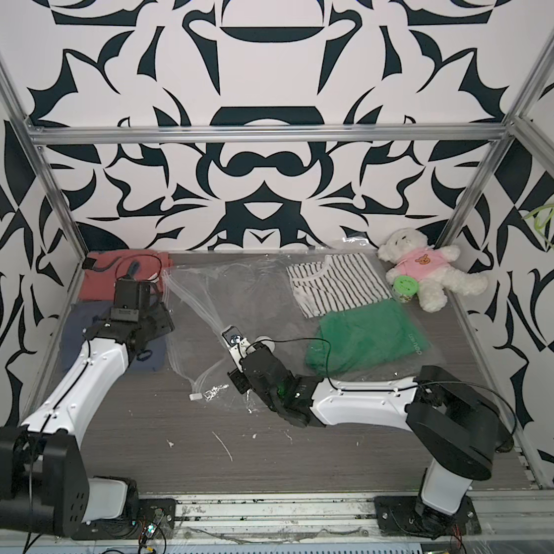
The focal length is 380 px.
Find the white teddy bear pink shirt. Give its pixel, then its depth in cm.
(412, 255), 111.7 cm
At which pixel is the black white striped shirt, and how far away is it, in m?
(335, 283), 1.128 m
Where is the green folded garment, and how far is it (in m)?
(382, 334), 1.007 m
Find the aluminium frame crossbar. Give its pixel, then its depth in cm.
(490, 130), 93.7 cm
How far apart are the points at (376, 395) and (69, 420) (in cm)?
41.0
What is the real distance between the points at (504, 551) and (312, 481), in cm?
37.4
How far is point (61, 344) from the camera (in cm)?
96.2
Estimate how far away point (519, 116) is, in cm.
89.0
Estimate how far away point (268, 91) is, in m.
0.877
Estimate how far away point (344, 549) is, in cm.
72.8
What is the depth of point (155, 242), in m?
1.240
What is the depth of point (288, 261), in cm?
119.0
